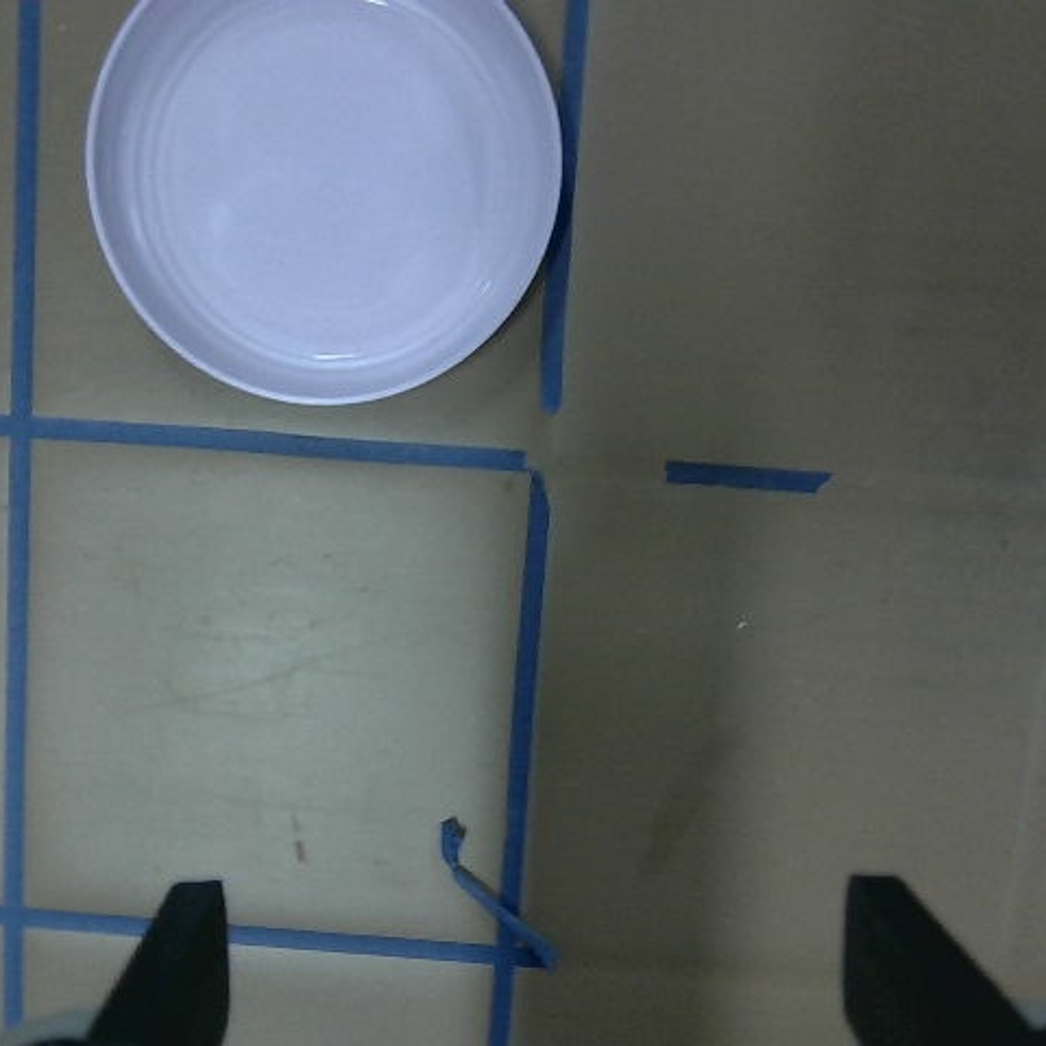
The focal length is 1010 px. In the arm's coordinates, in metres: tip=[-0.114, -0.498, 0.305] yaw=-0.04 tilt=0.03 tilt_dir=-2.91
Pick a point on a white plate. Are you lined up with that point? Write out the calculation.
White plate: pixel (323, 197)
Where the gripper would land: (508, 575)
Offset right in the picture ≈ -0.082 m
Offset up in the picture ≈ 0.170 m
Picture right, in the arm's axes = (cos(yaw), sin(yaw)) = (cos(-0.04), sin(-0.04)) = (0.999, -0.040)
Picture up, in the arm's axes = (-sin(yaw), cos(yaw)) = (0.040, 0.999)
Move = offset right × picture right + offset up × picture up = -0.082 × (0.999, -0.040) + 0.170 × (0.040, 0.999) = (-0.075, 0.173) m
New position = tip + move = (-0.114, -0.498) + (-0.075, 0.173) = (-0.189, -0.325) m
Length of the move = √((-0.075)² + 0.173²) = 0.189 m
Lined up (within 0.02 m)? 0.189 ≥ 0.02, so no
